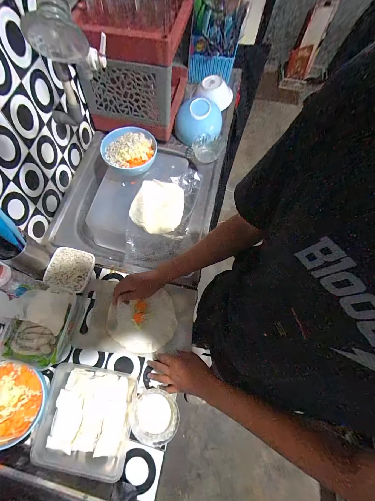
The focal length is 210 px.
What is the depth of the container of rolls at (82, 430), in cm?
48.2
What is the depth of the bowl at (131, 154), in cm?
66.8
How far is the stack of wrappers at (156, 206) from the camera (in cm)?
65.6
